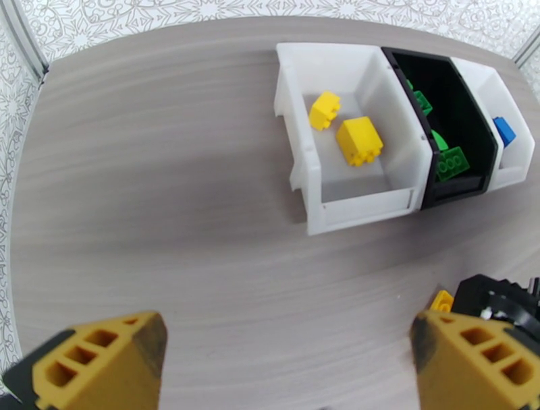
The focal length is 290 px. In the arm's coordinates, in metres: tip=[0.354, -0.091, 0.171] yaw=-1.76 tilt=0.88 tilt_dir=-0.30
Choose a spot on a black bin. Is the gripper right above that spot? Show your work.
Black bin: pixel (465, 101)
Going straight down, the gripper lands at: (259, 318)
Gap right in the picture ≈ 0.243 m
Gap up in the picture ≈ 0.228 m
Picture right, in the arm's axes = (cos(yaw), sin(yaw)) = (cos(-1.76), sin(-1.76)) = (-0.188, -0.982)
Picture up, in the arm's axes = (-sin(yaw), cos(yaw)) = (0.982, -0.188)
Move = gap right × picture right + gap up × picture up = 0.243 × (-0.188, -0.982) + 0.228 × (0.982, -0.188) = (0.178, -0.281) m
Target = tip + move = (0.354, -0.091) + (0.178, -0.281) = (0.532, -0.372) m
Length of the move = √(0.178² + (-0.281)²) = 0.333 m
Lined up (within 0.02 m)? 0.333 ≥ 0.02, so no
